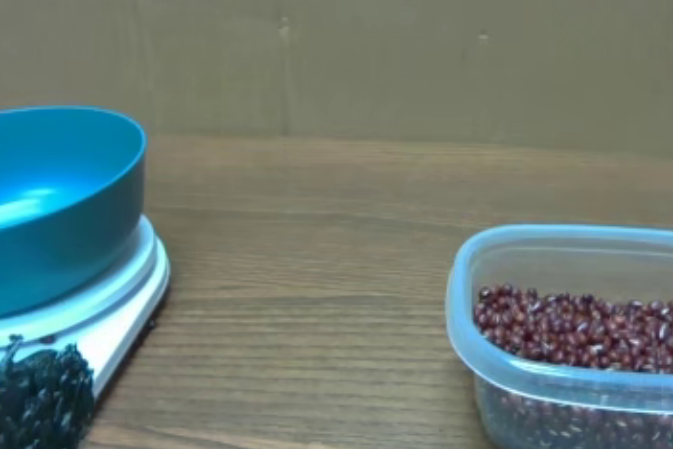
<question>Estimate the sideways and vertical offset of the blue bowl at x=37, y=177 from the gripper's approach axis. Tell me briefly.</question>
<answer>Shift 24.8 cm left and 11.8 cm down.</answer>
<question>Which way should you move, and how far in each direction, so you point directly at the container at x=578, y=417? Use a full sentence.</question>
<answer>Depth aside, aligning with the container at x=578, y=417 needs a move of 7.6 cm right and 13.7 cm down.</answer>
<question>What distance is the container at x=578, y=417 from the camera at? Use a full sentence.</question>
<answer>The camera sees the container at x=578, y=417 at a depth of 26.1 cm.</answer>
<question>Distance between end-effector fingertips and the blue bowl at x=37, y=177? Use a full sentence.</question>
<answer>The straight-line distance between the gripper tips and the blue bowl at x=37, y=177 is 41.2 cm.</answer>
